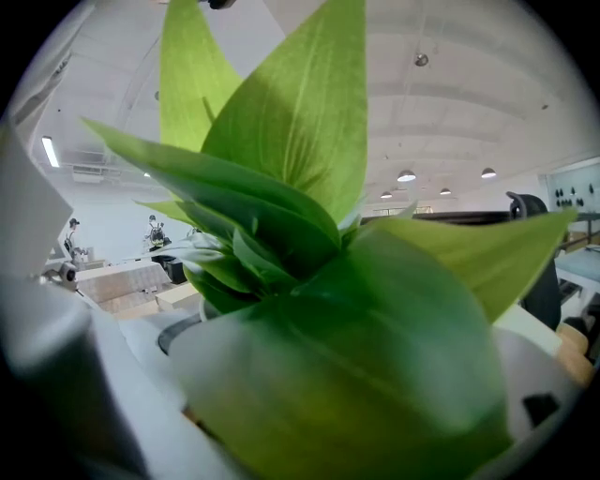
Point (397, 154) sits 345.2 cm from the camera.
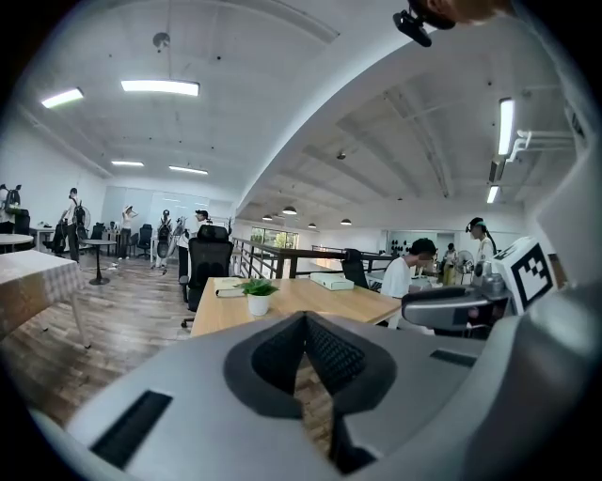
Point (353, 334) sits 6.7 cm from the camera.
